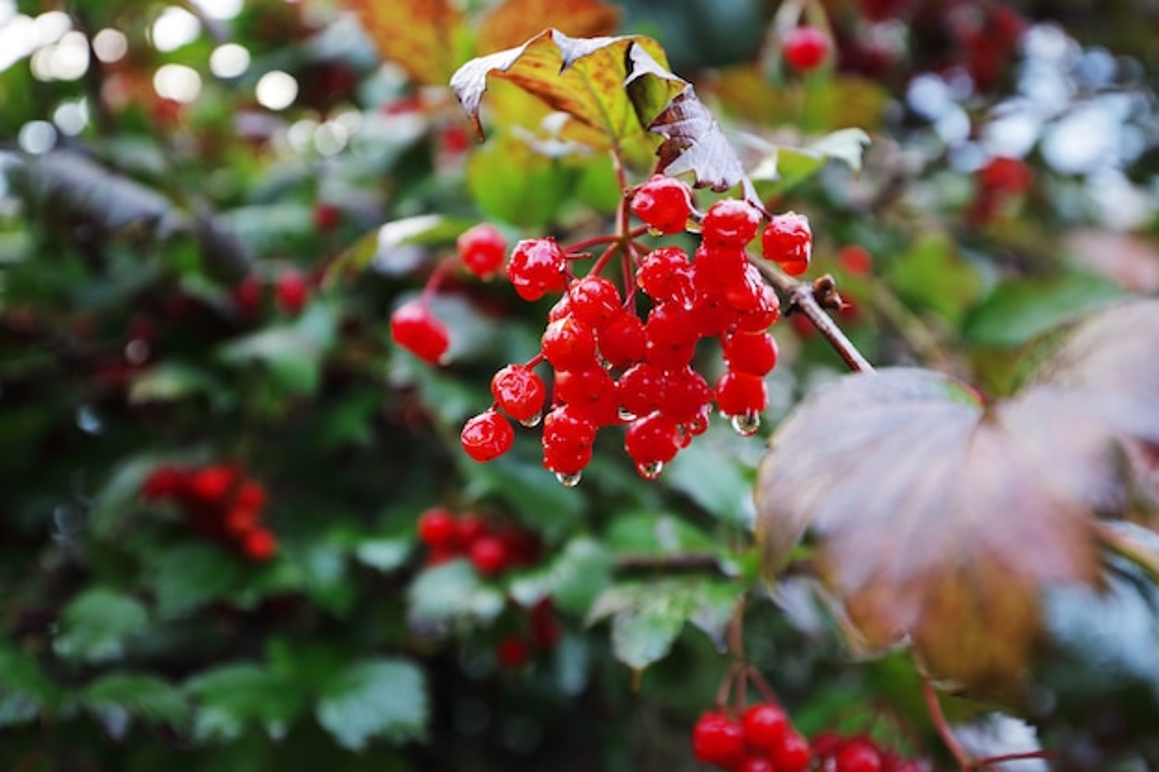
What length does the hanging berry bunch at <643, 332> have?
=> Approximately 6 cm.
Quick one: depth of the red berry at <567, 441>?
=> Approximately 23 cm.
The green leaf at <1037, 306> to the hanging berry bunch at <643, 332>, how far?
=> Approximately 21 cm.
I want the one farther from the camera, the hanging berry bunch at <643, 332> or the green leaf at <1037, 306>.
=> The green leaf.
